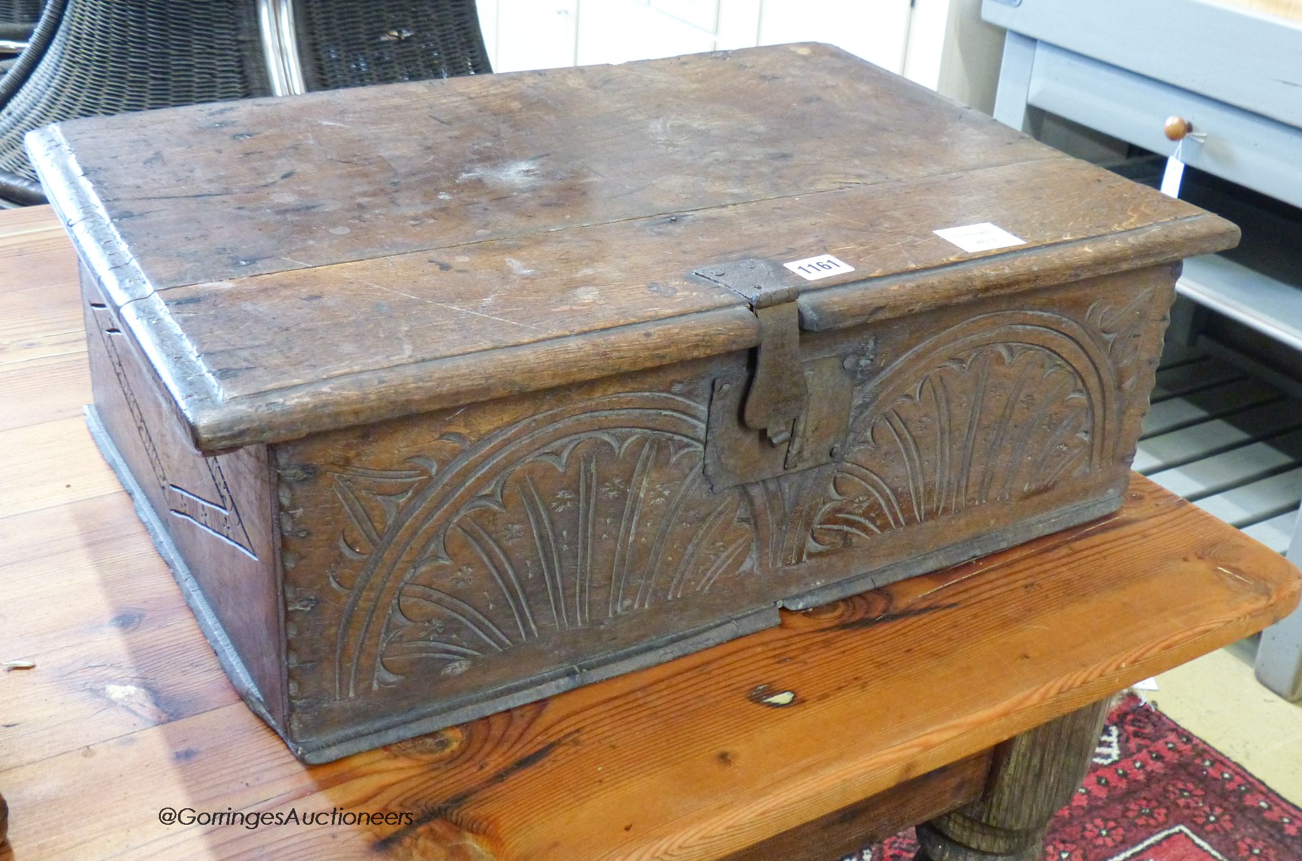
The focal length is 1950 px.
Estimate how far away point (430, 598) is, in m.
1.031
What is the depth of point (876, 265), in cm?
109.4
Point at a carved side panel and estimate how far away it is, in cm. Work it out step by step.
Location: (196, 499)
Opposite edges: (82, 276), (281, 714)
Apparent size = √((281 - 82)² + (714 - 276)²) = 481 px
Physical size ≈ 26.8 cm
Depth = focal length · physical size / apparent size = 1950 · 26.8 / 481 = 108.6 cm
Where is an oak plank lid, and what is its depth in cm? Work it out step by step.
Location: (556, 227)
Opposite edges: (82, 254), (1231, 227)
Apparent size = √((1231 - 82)² + (254 - 227)²) = 1149 px
Physical size ≈ 67.0 cm
Depth = focal length · physical size / apparent size = 1950 · 67.0 / 1149 = 113.7 cm
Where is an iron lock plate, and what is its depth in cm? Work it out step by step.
Location: (772, 390)
Opposite edges: (770, 262), (775, 475)
Apparent size = √((775 - 770)² + (475 - 262)²) = 213 px
Physical size ≈ 11.9 cm
Depth = focal length · physical size / apparent size = 1950 · 11.9 / 213 = 108.9 cm
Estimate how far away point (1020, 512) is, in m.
1.238
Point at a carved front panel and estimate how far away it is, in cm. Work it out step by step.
Location: (647, 516)
Opposite edges: (289, 607), (1149, 372)
Apparent size = √((1149 - 289)² + (607 - 372)²) = 892 px
Physical size ≈ 49.3 cm
Depth = focal length · physical size / apparent size = 1950 · 49.3 / 892 = 107.8 cm
